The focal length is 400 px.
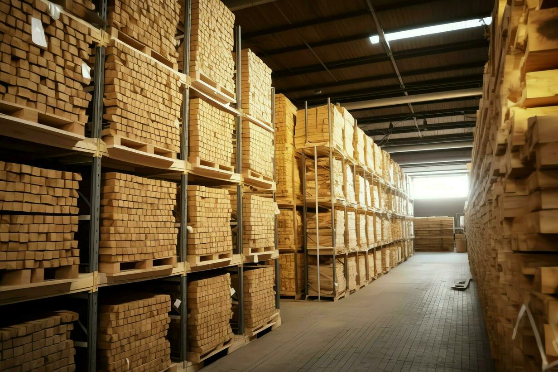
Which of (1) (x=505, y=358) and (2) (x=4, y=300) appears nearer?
(2) (x=4, y=300)

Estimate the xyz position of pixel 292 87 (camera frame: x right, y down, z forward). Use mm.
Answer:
(500, -3615, 14892)

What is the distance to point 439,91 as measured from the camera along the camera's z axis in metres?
14.8

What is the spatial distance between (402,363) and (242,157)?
13.1 ft

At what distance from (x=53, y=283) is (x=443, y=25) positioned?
10770mm

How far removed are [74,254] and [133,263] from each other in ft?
3.01

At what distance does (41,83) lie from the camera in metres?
3.42

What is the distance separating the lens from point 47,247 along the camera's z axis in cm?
336

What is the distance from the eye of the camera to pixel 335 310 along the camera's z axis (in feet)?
29.9

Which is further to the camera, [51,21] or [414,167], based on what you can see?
[414,167]

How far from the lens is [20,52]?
3232mm

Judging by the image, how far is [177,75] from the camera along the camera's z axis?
5169 mm

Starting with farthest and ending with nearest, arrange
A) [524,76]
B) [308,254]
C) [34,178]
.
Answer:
[308,254]
[34,178]
[524,76]

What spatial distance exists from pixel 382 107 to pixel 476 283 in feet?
27.7

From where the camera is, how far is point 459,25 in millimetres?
10638

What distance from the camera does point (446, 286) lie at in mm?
12529

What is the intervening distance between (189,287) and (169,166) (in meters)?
1.64

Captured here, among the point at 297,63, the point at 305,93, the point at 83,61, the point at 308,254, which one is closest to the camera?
the point at 83,61

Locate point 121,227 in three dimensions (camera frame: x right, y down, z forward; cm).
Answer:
(-163, 43, 410)

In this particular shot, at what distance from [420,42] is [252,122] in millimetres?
6949

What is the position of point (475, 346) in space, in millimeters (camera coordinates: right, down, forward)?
(3015, 2468, 6178)

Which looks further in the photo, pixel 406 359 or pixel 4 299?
pixel 406 359

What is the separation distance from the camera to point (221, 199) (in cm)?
597
